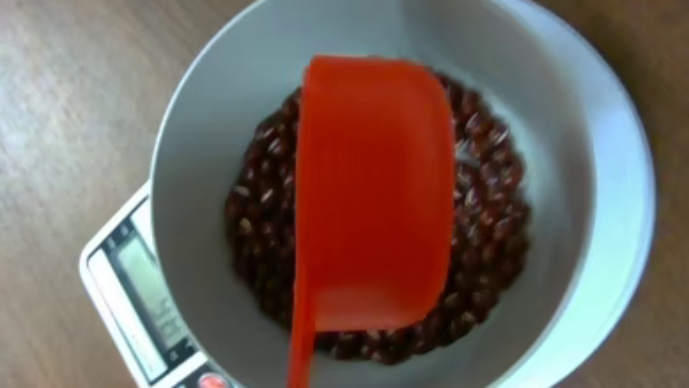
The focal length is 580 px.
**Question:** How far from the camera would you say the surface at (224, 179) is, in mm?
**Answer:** Roughly 190 millimetres.

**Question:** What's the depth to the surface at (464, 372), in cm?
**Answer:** Close to 15.3 centimetres.

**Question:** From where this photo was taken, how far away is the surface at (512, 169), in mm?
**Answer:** Its depth is about 174 millimetres.

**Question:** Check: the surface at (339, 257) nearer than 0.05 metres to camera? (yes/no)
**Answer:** No.

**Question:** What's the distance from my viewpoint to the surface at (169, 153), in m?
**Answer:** Looks like 0.174 metres.

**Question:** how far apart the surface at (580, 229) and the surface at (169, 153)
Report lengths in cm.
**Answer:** It's about 11.6 centimetres.

